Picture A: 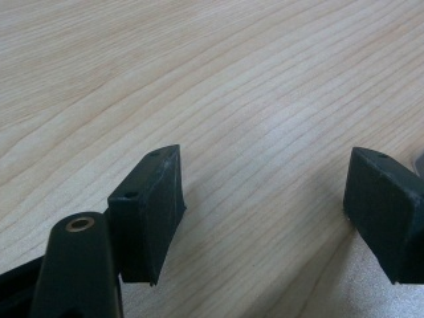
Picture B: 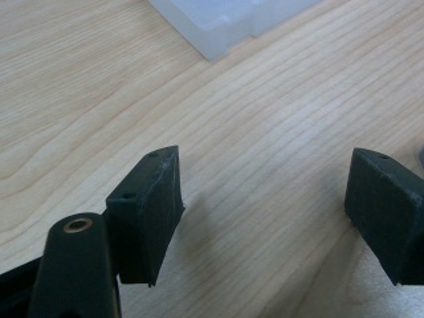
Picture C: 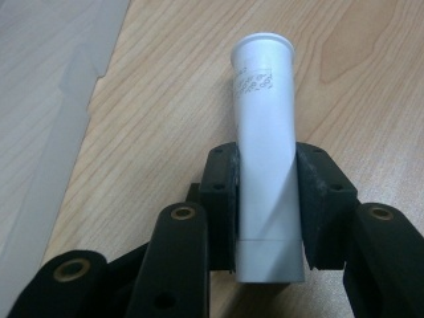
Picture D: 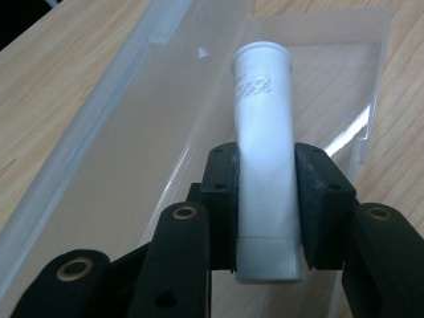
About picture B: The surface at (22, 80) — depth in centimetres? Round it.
17
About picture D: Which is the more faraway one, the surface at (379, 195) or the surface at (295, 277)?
surface at (379, 195)
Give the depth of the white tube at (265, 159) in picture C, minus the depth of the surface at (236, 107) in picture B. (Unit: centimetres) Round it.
-5
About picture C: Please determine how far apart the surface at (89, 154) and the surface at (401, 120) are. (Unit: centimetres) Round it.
13
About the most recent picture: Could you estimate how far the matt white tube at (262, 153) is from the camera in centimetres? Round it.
9
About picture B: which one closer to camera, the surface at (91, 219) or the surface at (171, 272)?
surface at (91, 219)
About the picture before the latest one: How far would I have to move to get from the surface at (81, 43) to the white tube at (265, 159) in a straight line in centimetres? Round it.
12
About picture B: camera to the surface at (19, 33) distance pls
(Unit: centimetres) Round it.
18
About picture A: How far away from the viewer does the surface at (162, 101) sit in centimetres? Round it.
13
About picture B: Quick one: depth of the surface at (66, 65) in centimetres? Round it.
17
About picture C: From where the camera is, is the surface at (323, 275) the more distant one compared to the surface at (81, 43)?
No
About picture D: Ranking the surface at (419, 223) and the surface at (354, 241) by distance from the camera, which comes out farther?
surface at (419, 223)
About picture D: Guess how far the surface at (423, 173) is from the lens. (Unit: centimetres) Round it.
11
